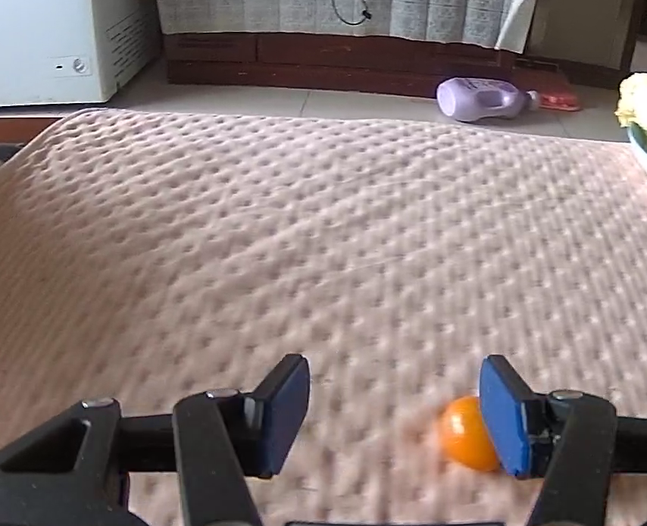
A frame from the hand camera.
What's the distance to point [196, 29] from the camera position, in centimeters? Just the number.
172.1
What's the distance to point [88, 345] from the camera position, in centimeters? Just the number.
29.4
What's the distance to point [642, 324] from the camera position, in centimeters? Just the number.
30.6
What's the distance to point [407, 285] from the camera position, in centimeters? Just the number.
34.0
